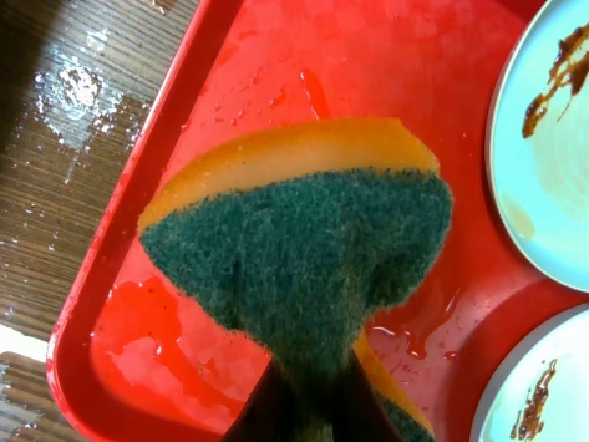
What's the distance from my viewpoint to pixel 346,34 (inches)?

Maybe 7.8 in.

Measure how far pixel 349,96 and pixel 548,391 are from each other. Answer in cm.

Around 21.9 cm, point to point.

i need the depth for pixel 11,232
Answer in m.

The camera is 0.194 m from pixel 11,232.

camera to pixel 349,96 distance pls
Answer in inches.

Around 8.0 in.

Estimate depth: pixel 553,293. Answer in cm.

23.4 cm, roughly.

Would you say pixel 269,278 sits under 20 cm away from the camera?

Yes.

